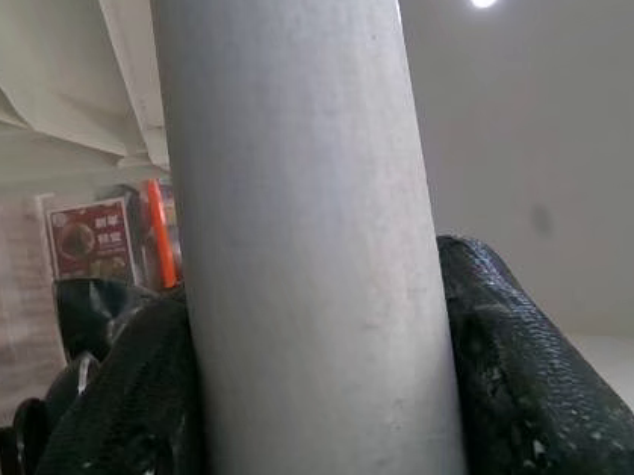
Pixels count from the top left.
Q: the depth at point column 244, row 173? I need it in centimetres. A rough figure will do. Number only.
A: 7
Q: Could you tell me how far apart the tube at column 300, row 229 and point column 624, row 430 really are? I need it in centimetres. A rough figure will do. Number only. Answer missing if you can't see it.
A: 4
